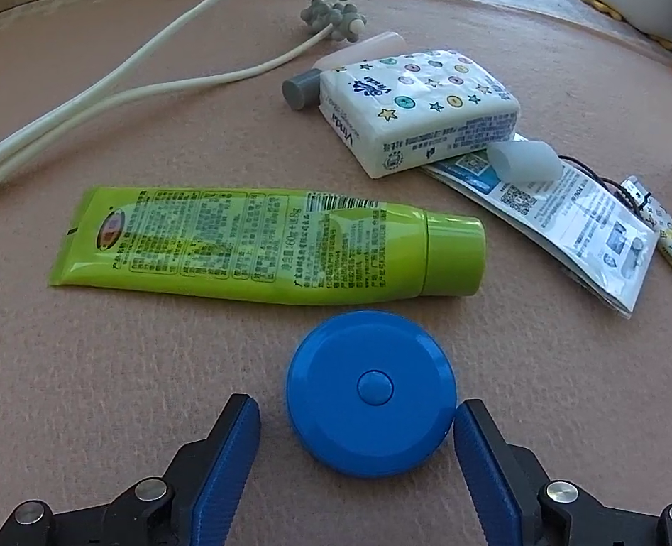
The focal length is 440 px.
Q1. Tell me the distance between the camera and the green tube near (270, 246). Use cm.
A1. Close to 14.3 centimetres.

Q2. dist the green tube near (270, 246) to the blue disc near (370, 392), in cm?
A2. Somewhere around 5.8 centimetres.

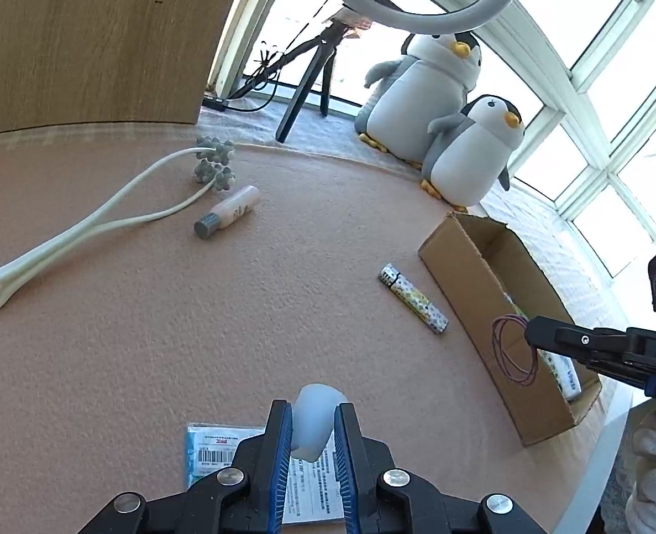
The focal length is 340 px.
Q3. Tell me the distance between the camera and the cardboard box near (482, 287). Use cm.
A3. Close to 31.6 centimetres.

Q4. dist the cream two-armed massager near (90, 226) to the small tube near (227, 208), in cm?
A4. Somewhere around 11.0 centimetres.

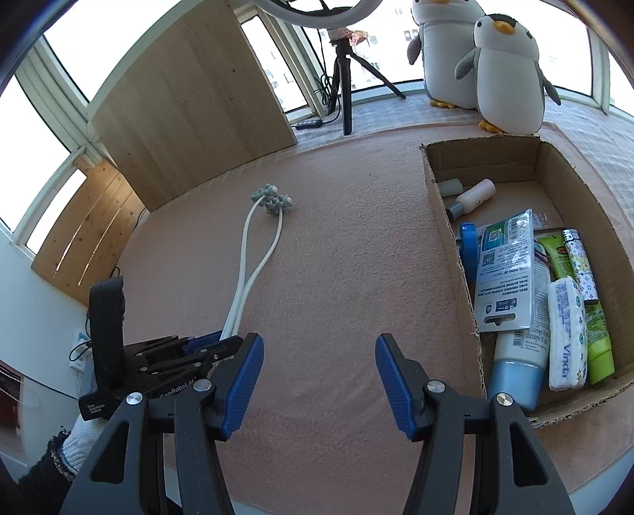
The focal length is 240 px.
Q5. Tell me the distance between the camera and the surface at (116, 321). Use cm.
A5. Close to 12.9 centimetres.

Q6. dist the surface at (461, 309) to the surface at (303, 365), in cm?
A6. Somewhere around 14.5 centimetres.

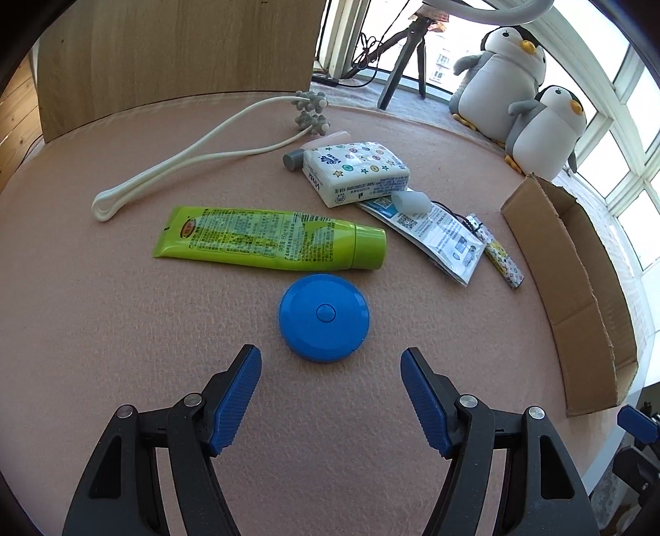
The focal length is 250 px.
Q7. Tell me the distance between the camera and the blue round case near (324, 318). Use cm.
A7. Close to 13.3 centimetres.

Q8. dist the surface at (279, 92) to the surface at (485, 328), in cm?
A8. Somewhere around 39.6 centimetres.

